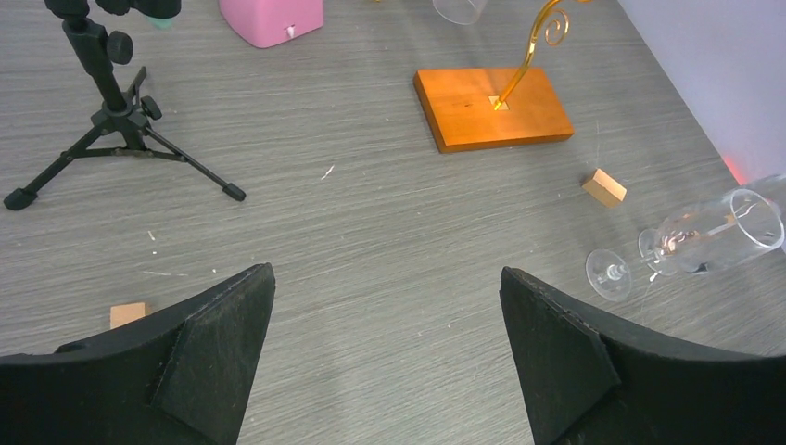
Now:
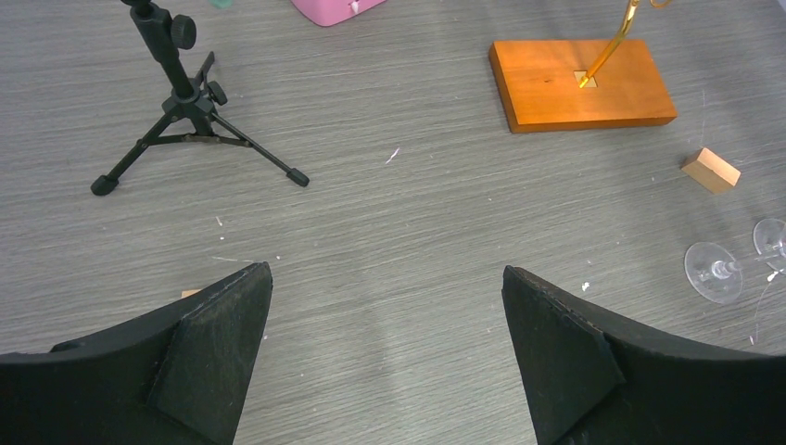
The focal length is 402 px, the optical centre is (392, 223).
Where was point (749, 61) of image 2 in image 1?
[630, 98]
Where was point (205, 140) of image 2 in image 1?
[136, 154]
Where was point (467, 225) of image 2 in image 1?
[398, 237]
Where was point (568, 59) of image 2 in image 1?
[483, 85]
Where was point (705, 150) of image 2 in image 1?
[599, 171]
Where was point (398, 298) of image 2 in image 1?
[334, 307]
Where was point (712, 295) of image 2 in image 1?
[608, 294]
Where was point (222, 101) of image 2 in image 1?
[157, 116]
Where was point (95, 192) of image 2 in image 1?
[8, 206]
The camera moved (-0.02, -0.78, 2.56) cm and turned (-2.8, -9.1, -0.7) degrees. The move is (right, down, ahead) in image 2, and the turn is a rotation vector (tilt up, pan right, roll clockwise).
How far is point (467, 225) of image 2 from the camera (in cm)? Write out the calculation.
In image 1: (398, 237)
Lens distortion: small
Corrected for the turn = (398, 237) rotated by (2.8, 9.1, 0.7) degrees = (462, 218)
Parallax in y = 218 - 225 = -7 px, too small to triangulate
Estimated depth: about 41.3 cm
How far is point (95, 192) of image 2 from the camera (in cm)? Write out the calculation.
In image 1: (8, 206)
Lens distortion: small
Corrected for the turn = (8, 206) rotated by (2.8, 9.1, 0.7) degrees = (114, 186)
Parallax in x = 114 - 95 = 19 px
Pixels from centre = 114 - 392 = -278 px
Depth = (focal length * move right - pixels from centre * move ahead) / parallax = (402 * (-0.02) - (-278) * 2.56) / 19 = (-8.04 - (-711.68)) / 19 = 703.64 / 19 = 37.0 cm
